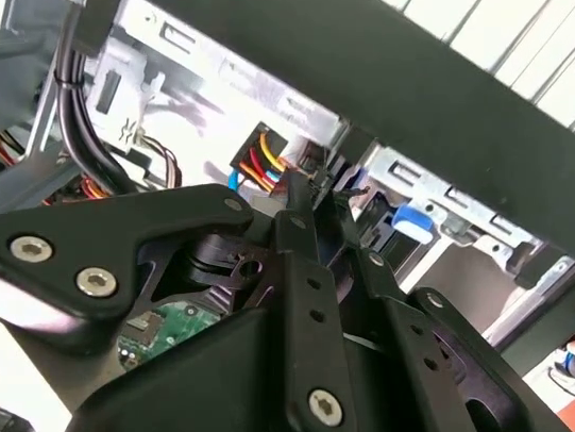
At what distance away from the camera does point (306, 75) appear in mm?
138

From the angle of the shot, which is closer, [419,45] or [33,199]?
[419,45]

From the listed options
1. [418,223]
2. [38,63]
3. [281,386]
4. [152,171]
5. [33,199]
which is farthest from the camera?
[152,171]

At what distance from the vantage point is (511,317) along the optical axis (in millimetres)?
184

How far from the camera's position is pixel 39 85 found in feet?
0.944

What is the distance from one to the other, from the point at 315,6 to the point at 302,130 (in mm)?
39

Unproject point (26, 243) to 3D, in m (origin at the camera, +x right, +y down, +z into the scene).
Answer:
(-0.044, 0.005, 0.070)

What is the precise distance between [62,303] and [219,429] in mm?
31

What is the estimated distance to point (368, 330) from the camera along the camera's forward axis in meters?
0.104

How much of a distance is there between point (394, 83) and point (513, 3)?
8.20 inches

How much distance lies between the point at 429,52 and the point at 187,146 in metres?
0.231

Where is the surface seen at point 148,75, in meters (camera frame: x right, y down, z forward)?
(-0.082, -0.083, 0.249)

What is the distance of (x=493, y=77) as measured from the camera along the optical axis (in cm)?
13.7

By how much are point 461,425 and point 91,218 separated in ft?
0.256

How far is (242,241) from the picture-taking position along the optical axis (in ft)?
0.380

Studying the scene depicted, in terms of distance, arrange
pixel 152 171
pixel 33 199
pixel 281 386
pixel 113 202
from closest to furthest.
pixel 281 386 → pixel 113 202 → pixel 33 199 → pixel 152 171

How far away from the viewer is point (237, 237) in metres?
0.114

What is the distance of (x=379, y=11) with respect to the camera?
130mm

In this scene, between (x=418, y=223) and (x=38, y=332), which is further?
(x=418, y=223)

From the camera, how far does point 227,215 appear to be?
11.1 cm

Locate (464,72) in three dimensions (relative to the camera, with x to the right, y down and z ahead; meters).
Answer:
(0.057, -0.046, 0.136)

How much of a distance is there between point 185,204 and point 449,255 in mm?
223

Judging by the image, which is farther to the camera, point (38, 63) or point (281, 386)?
point (38, 63)
